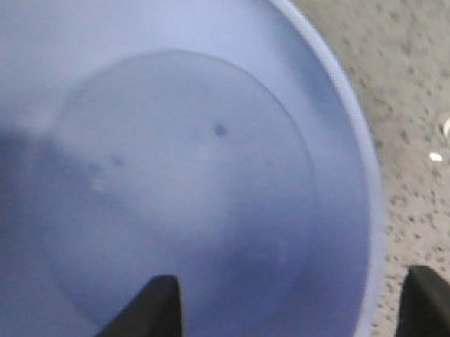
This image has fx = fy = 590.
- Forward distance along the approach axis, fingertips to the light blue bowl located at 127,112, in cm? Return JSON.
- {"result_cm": 10.3}
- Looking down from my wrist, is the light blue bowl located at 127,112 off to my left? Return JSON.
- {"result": true}
